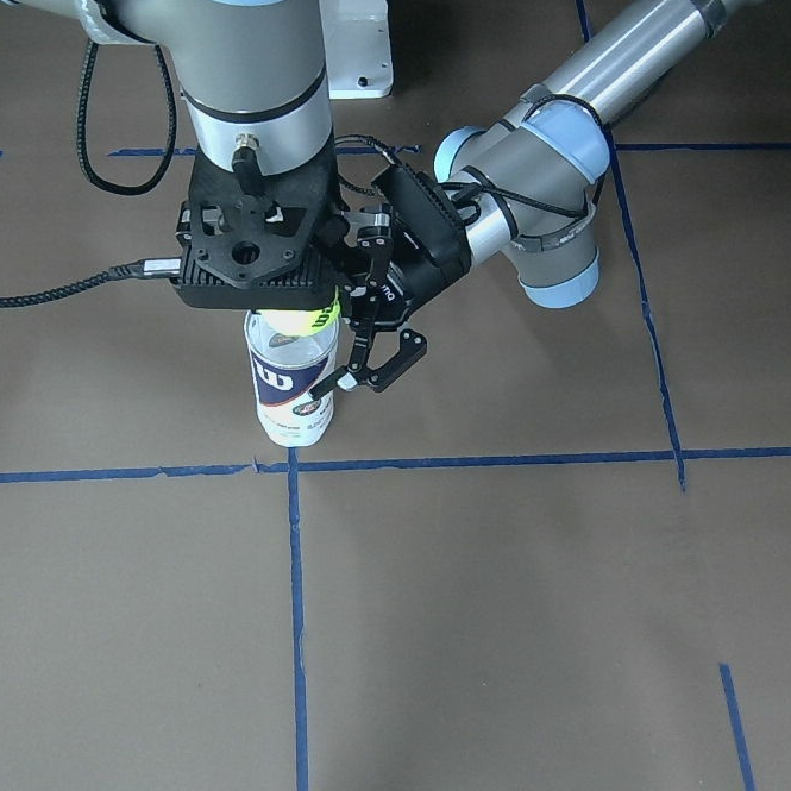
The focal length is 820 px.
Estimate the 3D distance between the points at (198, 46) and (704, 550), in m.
0.694
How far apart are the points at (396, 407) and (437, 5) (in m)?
0.593
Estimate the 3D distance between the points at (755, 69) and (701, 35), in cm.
34.1
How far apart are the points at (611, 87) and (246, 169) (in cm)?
53.6
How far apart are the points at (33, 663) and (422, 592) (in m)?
0.365
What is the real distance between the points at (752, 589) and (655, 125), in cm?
57.4
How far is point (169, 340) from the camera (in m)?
0.887
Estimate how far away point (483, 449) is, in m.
0.851
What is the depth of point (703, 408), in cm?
88.1
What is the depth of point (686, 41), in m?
0.803
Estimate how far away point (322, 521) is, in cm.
81.1
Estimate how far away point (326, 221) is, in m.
0.494
